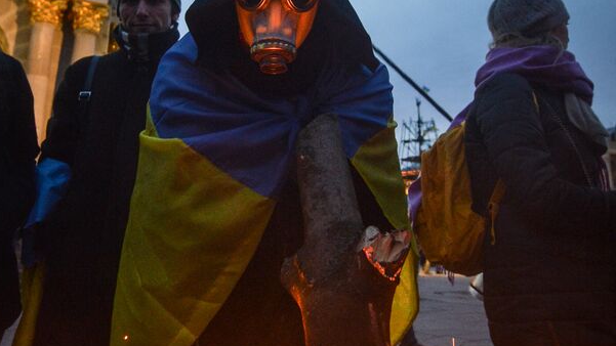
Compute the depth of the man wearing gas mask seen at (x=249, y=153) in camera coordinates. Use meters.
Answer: 1.38 meters
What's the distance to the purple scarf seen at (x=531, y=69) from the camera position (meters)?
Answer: 1.79 meters
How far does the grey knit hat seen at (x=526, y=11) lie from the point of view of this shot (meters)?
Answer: 1.97 meters
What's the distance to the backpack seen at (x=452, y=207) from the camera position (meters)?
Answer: 1.86 meters
